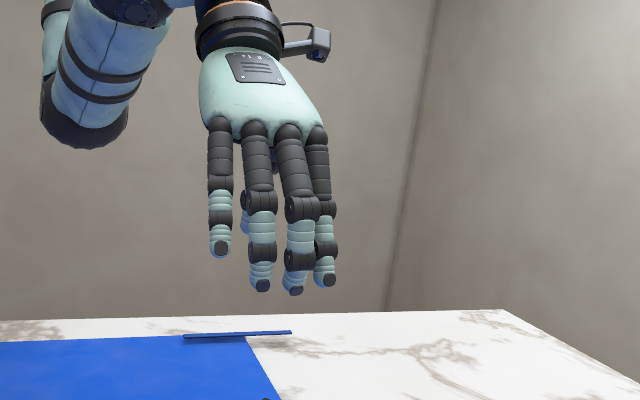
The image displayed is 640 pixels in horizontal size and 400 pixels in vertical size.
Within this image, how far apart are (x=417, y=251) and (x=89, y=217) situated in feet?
5.178

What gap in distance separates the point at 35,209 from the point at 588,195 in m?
2.135

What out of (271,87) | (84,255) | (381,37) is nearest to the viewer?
(271,87)

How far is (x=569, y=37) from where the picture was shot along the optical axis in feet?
6.154

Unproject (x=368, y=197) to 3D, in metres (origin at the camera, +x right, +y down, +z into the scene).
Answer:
(0.259, -0.013, 2.720)

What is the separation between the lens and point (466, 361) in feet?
2.119

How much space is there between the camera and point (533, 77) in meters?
2.019

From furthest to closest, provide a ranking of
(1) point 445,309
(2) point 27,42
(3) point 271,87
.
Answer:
(1) point 445,309 → (2) point 27,42 → (3) point 271,87

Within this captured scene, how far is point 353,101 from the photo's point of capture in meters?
2.577

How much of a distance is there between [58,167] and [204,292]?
86.0 centimetres

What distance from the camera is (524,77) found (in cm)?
206.2

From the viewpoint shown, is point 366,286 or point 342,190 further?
point 366,286

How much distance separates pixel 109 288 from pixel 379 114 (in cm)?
155.3

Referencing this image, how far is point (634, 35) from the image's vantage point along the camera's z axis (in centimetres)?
164.6

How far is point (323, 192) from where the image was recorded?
1.035 ft

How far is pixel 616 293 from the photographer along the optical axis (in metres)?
1.641

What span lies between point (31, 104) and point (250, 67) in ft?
6.714

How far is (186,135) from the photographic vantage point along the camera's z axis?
2290 millimetres

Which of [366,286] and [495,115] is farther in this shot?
[366,286]

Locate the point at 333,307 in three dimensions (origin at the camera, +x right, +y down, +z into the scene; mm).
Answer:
(73, 584, 2769)

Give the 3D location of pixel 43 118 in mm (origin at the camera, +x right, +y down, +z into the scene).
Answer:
(-315, -93, 581)

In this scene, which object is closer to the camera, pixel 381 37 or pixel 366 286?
pixel 381 37

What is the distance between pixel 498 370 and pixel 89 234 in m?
1.998
